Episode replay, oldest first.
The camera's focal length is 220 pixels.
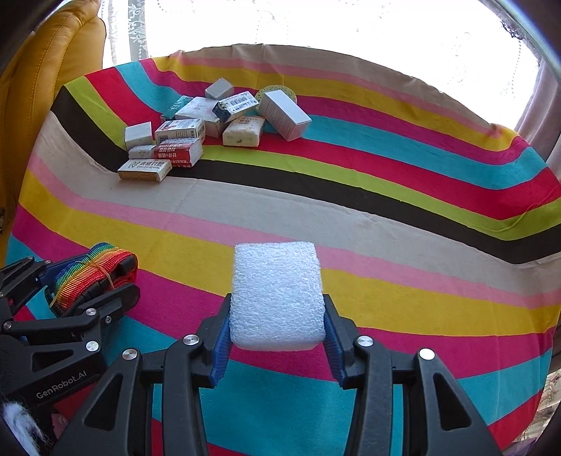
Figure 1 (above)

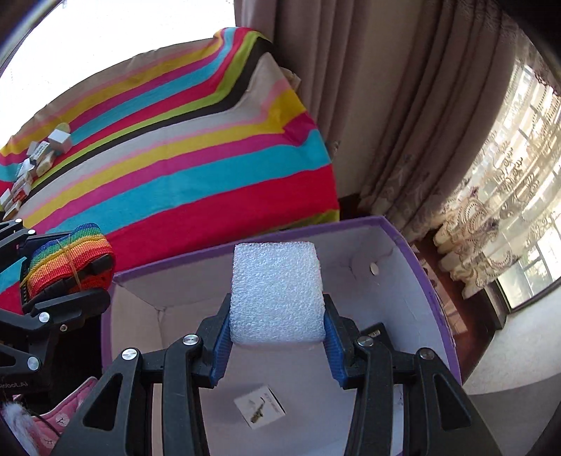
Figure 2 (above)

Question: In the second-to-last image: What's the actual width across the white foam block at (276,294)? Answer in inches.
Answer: About 1.6in.

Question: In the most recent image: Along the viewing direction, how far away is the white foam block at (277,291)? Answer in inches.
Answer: That's 3.8in.

